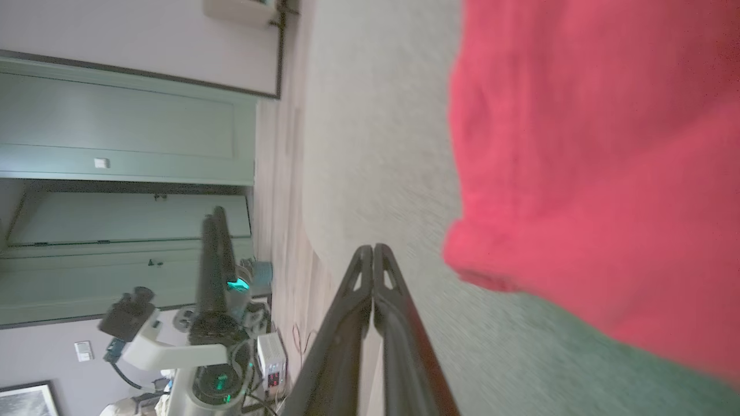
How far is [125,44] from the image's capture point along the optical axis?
4.655ft

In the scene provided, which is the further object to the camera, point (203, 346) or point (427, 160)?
point (203, 346)

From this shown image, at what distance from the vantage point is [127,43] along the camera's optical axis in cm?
142.2

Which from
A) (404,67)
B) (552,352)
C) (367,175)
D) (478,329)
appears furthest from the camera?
(367,175)

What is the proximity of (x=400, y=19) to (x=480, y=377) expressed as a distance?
28.2 centimetres

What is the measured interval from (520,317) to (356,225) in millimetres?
212

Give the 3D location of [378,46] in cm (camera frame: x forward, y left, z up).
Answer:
(27.4, -0.8, 18.0)

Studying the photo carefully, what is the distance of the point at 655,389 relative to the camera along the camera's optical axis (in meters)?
0.097

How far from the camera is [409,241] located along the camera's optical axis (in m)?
0.234

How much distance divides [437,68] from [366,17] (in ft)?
0.528

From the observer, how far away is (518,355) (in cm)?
15.0

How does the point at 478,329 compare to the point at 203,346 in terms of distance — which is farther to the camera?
the point at 203,346

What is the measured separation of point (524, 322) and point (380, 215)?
0.161 m

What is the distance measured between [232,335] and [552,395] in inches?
10.20

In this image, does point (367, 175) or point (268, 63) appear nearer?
point (367, 175)

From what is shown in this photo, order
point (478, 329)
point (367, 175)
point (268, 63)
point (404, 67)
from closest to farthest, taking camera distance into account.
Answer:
point (478, 329), point (404, 67), point (367, 175), point (268, 63)

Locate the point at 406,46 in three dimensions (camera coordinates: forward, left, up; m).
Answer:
(0.229, -0.030, 0.150)

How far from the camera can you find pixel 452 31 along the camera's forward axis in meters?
0.181

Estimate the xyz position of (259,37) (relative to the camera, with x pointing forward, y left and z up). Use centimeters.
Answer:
(179.1, 70.9, 124.3)

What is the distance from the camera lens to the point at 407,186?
0.756 feet

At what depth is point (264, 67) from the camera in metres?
1.860

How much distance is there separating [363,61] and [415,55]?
0.107 metres

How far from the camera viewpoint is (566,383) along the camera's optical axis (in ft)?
0.419
